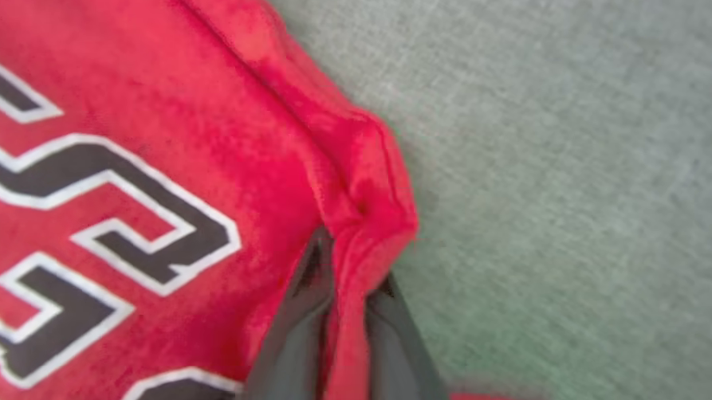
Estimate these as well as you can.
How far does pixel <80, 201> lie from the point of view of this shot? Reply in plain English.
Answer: 7 cm.
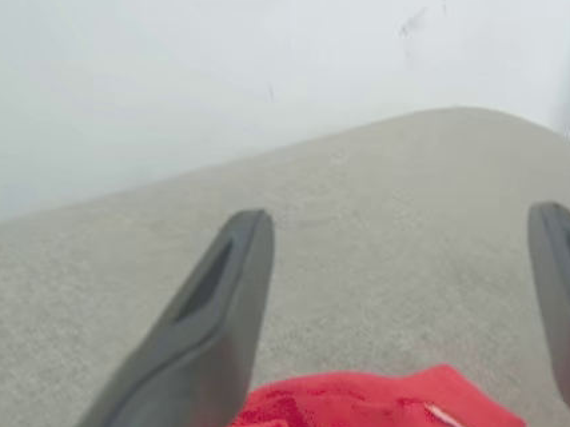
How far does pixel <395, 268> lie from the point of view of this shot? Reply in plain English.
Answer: 35 cm.
